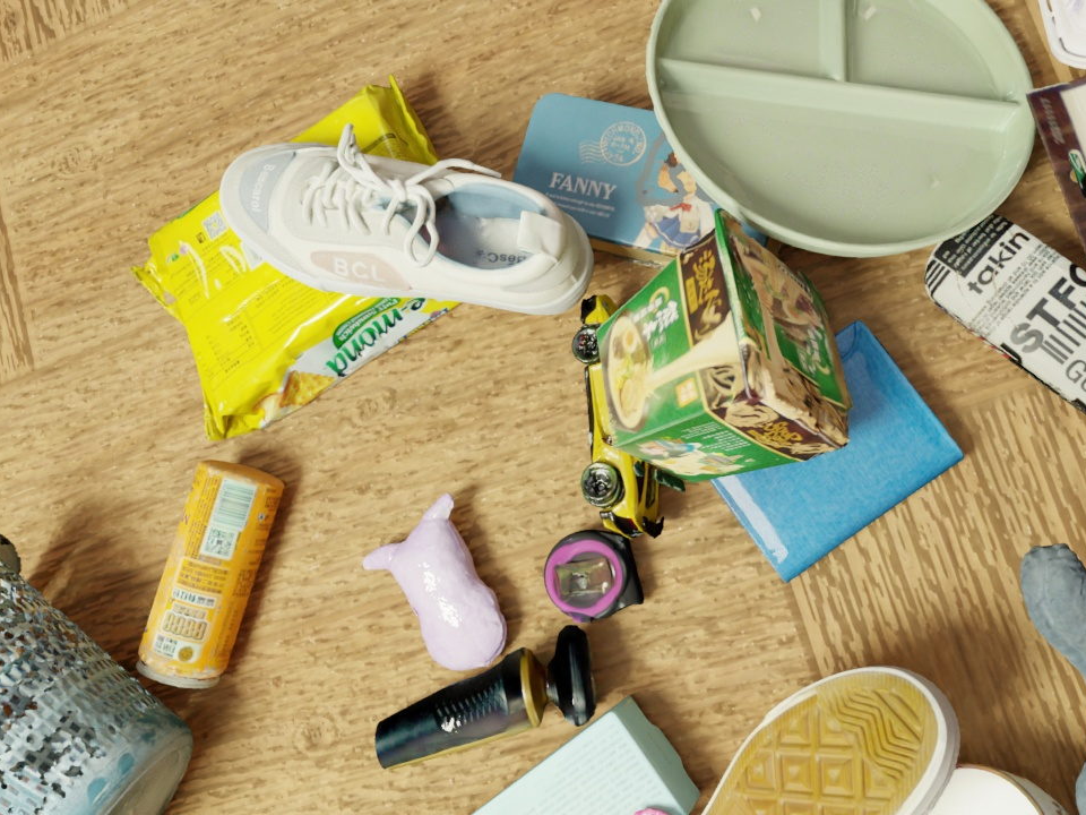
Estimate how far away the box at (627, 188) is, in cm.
65.5
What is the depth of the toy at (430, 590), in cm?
67.2
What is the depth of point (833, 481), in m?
0.603
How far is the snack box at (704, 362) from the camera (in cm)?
57.9
